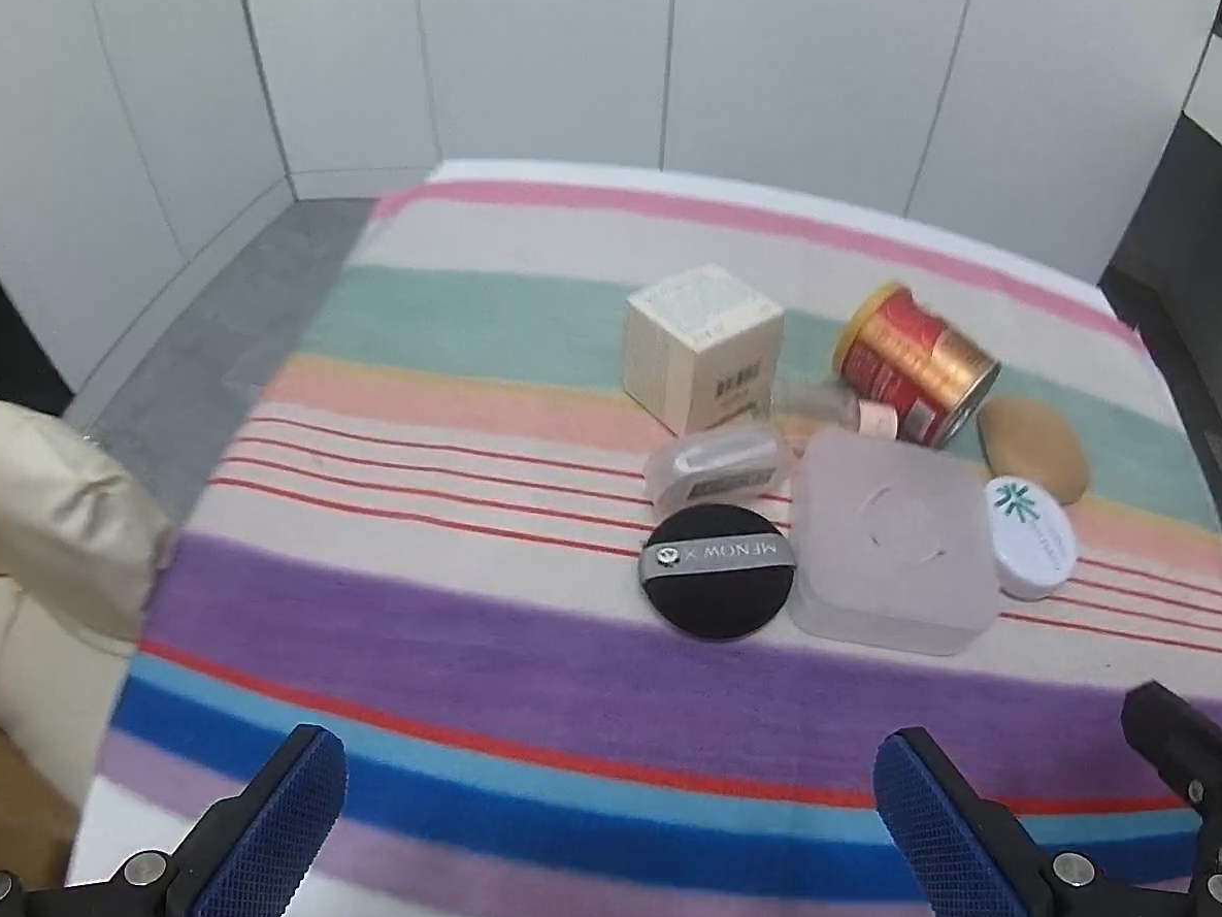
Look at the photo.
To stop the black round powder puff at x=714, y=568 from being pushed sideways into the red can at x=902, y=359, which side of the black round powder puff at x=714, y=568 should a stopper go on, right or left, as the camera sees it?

right

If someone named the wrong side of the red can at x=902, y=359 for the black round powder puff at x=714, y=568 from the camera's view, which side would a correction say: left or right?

left

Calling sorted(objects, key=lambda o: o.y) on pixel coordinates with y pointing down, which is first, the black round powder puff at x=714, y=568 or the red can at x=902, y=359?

the red can

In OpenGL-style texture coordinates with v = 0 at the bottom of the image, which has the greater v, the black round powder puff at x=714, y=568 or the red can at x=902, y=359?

the red can

